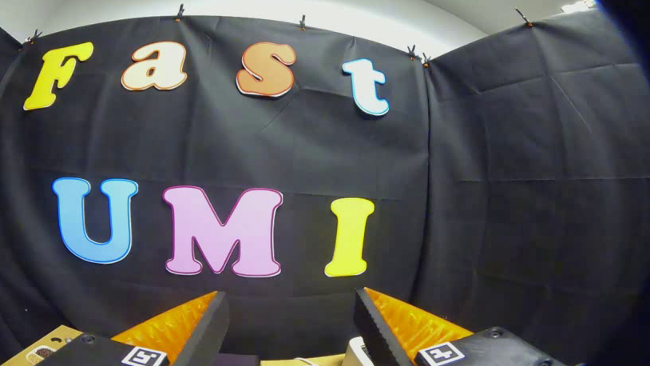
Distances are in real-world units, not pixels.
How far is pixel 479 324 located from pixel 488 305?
3.54 inches

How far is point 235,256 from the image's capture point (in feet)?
2.324

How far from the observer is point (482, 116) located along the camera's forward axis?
0.812m

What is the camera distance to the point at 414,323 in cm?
9.6

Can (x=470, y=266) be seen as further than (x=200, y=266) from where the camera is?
Yes

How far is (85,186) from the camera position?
0.547 metres

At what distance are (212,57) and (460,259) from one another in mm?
1176

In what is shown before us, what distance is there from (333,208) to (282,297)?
0.366 m

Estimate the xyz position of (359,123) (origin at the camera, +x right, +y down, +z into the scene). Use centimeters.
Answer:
(12.6, -23.8, 89.5)

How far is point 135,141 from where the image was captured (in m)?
0.618

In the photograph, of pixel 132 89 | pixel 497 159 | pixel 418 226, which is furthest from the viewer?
pixel 418 226

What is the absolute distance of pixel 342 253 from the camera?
0.827m

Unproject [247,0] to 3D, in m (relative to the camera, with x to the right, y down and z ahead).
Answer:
(-0.279, -0.879, 0.794)

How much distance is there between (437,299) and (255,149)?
0.920 metres

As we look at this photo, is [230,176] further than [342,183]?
No

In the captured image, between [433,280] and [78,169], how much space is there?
133.1 centimetres

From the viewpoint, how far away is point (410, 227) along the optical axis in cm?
94.3

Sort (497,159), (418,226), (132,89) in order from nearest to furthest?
(132,89) < (497,159) < (418,226)

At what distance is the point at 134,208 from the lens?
61.0cm

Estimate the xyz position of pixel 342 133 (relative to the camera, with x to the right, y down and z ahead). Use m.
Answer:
(0.063, -0.188, 0.863)

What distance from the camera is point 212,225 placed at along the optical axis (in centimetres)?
68.9

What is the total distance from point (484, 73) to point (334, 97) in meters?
0.610

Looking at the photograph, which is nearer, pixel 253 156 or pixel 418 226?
pixel 253 156
